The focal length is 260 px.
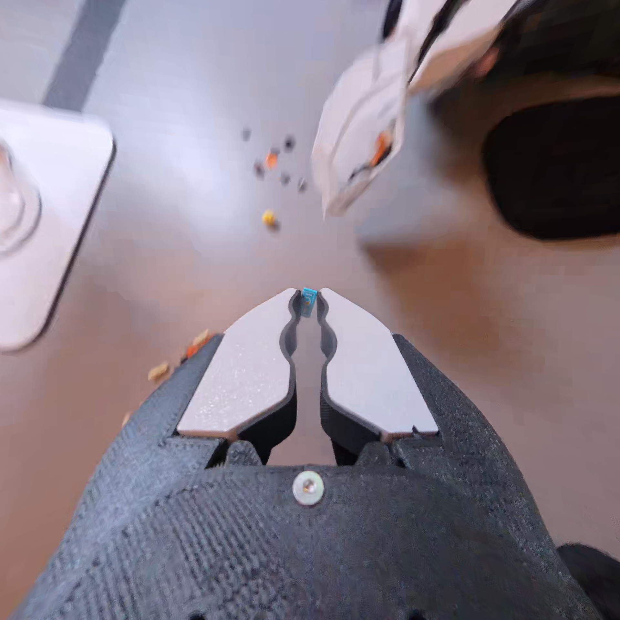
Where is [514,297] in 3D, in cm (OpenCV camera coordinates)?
(17.7, -1.0, 22.5)

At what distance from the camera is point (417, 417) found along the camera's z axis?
67 millimetres

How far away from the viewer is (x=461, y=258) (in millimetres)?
233

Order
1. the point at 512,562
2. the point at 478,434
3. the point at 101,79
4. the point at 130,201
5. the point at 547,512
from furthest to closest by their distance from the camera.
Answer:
the point at 101,79 > the point at 130,201 > the point at 547,512 > the point at 478,434 > the point at 512,562

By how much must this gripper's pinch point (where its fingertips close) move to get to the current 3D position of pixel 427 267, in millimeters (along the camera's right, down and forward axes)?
(105, -29, 88)

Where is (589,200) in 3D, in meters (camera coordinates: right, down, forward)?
(0.234, -0.092, 0.218)

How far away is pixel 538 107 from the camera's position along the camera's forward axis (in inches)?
9.24

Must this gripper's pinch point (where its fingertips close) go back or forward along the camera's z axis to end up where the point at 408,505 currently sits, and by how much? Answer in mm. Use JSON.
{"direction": "back", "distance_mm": 97}

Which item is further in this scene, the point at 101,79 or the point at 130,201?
the point at 101,79

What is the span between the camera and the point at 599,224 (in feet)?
0.720

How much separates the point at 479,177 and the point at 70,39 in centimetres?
45.8

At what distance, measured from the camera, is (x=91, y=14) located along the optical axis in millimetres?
291

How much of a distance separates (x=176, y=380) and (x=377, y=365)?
6.1 cm

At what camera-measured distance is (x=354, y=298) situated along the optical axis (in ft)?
0.754

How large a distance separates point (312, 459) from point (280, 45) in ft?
1.340

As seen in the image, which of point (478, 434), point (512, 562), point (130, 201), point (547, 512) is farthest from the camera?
point (130, 201)

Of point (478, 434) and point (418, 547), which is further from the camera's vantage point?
point (478, 434)

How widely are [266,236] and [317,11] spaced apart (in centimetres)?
26.5

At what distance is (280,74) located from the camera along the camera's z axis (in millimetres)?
271

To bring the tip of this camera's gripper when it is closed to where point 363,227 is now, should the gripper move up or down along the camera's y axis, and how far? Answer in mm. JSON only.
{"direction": "up", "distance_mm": 67}

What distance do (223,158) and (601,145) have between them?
13.36 inches

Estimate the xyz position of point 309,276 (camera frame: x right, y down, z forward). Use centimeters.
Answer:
(0.0, -3.0, 23.4)

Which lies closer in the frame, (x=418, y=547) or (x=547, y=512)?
(x=418, y=547)

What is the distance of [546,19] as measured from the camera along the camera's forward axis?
223 mm

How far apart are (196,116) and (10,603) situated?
43.5 centimetres

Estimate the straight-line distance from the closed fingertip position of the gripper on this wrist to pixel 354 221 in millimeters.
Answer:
130

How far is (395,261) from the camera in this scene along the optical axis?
235 mm
